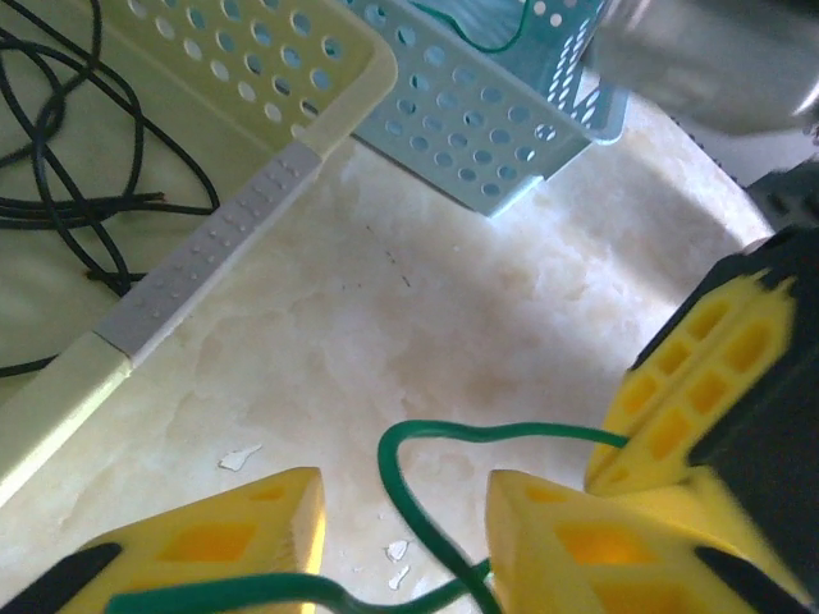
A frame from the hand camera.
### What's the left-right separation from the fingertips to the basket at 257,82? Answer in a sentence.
To line the gripper up with the basket at 257,82, it needs to move 6.4 centimetres left.

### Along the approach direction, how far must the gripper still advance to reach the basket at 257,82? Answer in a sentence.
The remaining forward travel before the fingers are even with the basket at 257,82 is 16.9 centimetres.

